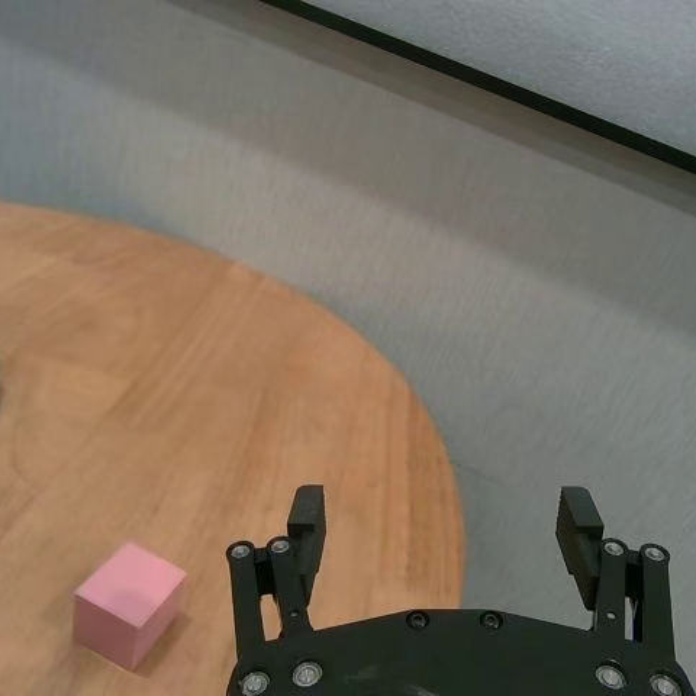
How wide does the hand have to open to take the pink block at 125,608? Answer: Approximately 3.9 cm.
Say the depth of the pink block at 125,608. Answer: That's 22.1 cm.
